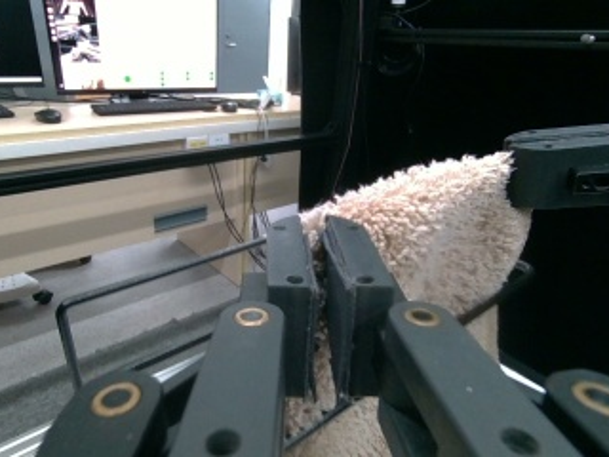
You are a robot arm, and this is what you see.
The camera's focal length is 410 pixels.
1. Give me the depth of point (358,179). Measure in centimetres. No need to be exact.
I'd say 149 cm.
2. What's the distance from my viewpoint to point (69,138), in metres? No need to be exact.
It's roughly 1.11 m from the lens.
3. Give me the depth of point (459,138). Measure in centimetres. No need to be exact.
Looks like 130 cm.
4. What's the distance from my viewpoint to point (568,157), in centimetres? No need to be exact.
15 cm, roughly.
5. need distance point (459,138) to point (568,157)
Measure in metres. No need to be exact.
1.23 m
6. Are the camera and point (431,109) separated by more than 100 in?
no
